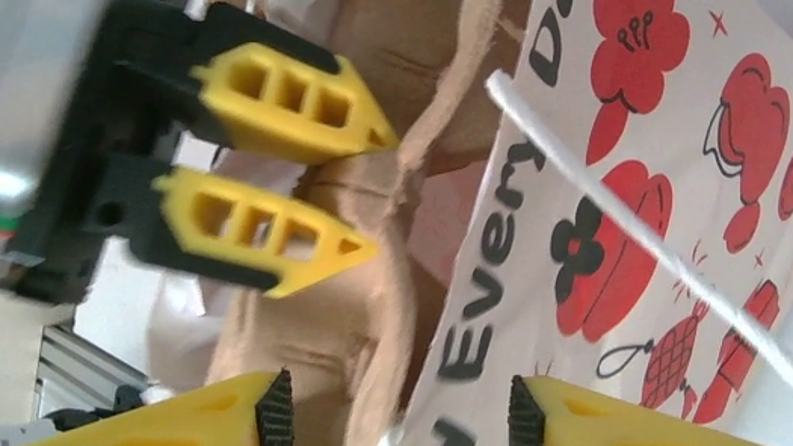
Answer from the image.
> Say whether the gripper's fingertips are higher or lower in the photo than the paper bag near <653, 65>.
The gripper's fingertips are lower in the photo.
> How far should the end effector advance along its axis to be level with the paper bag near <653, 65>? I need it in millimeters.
Roughly 91 mm ahead of the tips.
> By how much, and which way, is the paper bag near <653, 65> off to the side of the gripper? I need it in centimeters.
6.9 cm right or so.
